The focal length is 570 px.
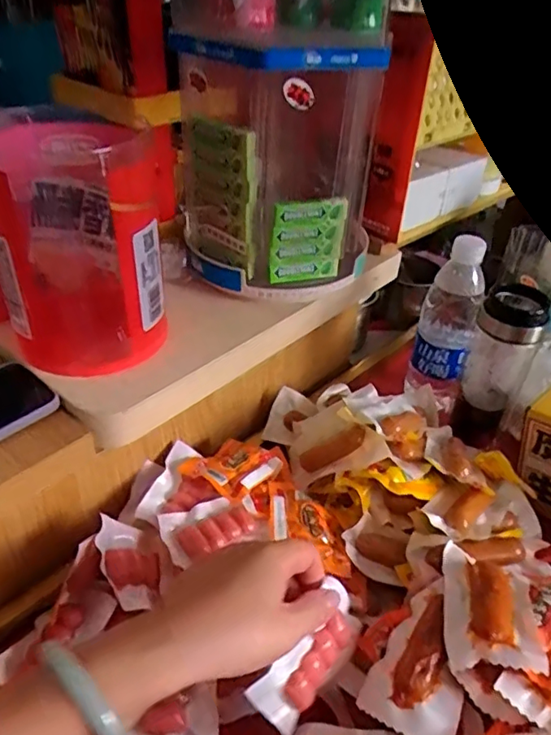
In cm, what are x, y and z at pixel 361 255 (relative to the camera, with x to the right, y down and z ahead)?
(9.6, -12.5, 63.5)

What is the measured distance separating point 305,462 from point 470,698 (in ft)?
0.796

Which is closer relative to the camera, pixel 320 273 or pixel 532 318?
pixel 532 318

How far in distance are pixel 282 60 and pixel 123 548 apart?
16.11 inches

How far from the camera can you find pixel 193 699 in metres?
0.389

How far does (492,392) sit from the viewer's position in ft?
1.932

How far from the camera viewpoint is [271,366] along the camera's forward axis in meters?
0.605

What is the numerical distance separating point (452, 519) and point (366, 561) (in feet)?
0.262

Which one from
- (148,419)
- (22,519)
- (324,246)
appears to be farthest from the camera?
(324,246)

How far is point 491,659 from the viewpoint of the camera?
13.90 inches

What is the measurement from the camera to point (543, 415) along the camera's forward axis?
0.530 meters

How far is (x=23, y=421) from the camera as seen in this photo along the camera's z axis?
0.440 metres

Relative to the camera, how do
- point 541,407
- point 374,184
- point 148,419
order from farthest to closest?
point 374,184
point 541,407
point 148,419

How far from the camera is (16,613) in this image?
43.8 cm

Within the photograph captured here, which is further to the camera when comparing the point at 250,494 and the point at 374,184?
the point at 374,184

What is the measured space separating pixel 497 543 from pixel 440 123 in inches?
19.35

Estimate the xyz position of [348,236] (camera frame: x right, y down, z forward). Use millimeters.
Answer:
(76, -138, 595)

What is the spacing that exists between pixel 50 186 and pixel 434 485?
449 millimetres

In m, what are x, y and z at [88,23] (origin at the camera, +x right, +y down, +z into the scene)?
(-0.214, -0.392, 0.647)

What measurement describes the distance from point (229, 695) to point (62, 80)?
721mm

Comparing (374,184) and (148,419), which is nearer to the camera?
(148,419)

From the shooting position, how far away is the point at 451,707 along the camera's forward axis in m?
0.357

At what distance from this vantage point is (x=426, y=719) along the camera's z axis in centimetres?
35.3
